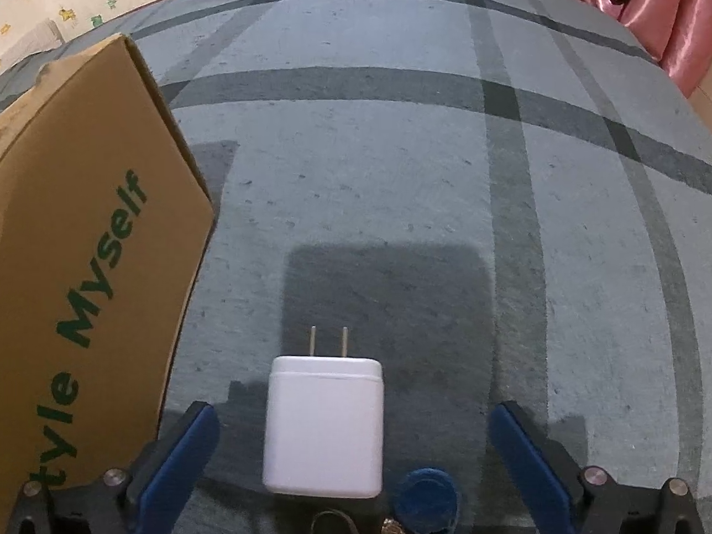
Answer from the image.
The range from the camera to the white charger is 11.0 cm.
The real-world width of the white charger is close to 4.1 cm.
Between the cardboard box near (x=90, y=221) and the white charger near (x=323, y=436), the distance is 10.8 cm.
